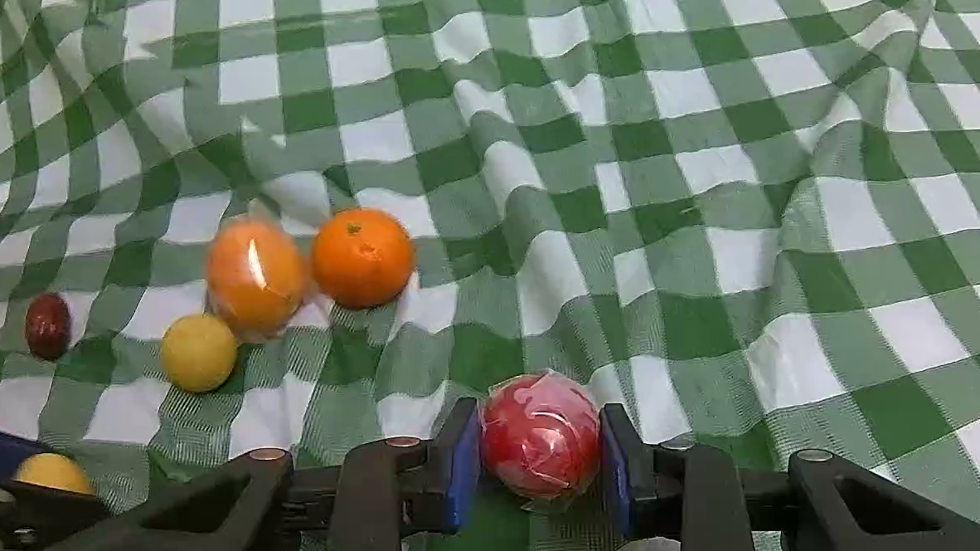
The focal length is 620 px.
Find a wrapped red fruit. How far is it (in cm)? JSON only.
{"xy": [541, 435], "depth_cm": 12.7}
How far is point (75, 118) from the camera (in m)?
0.27
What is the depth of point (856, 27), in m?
0.29
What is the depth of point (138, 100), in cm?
24.2
